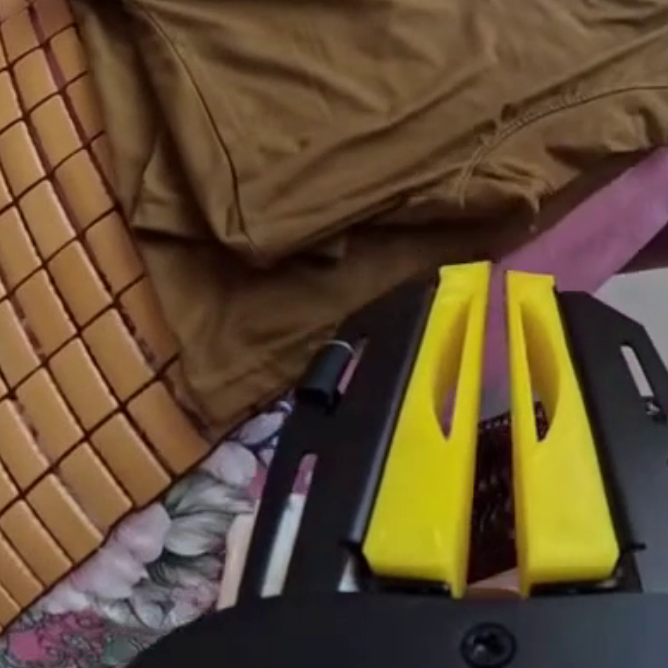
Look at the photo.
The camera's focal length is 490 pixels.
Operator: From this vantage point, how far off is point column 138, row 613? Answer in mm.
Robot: Depth: 260 mm.
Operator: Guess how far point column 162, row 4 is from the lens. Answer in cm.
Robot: About 26.9 cm from the camera.
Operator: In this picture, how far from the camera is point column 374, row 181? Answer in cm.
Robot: It's 25.9 cm away.
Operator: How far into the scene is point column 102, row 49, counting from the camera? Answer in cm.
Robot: Around 26.8 cm.
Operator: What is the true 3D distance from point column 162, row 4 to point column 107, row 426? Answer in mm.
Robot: 248 mm or so.
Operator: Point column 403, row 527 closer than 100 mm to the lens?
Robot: yes
